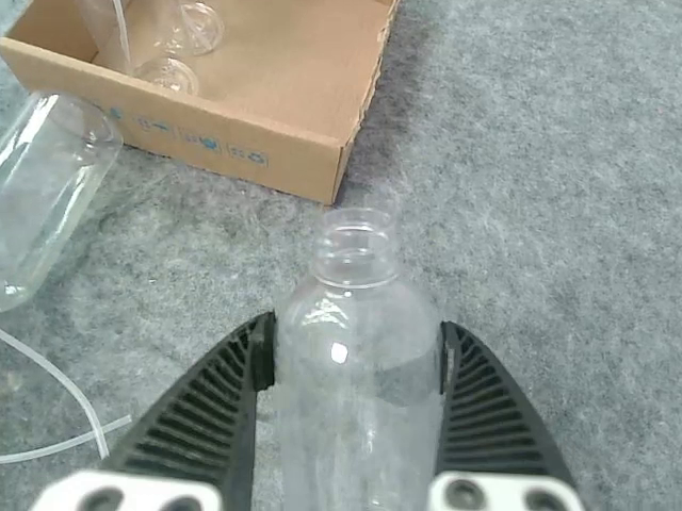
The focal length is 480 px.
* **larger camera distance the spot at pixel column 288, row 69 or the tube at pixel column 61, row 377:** The spot at pixel column 288, row 69
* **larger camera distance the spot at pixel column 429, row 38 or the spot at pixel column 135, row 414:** The spot at pixel column 429, row 38
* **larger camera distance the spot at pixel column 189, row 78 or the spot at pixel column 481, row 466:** The spot at pixel column 189, row 78
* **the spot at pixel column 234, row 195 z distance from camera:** 25.0 cm
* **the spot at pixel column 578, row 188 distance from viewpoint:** 26.7 cm
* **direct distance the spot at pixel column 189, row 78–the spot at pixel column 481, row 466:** 26.8 cm
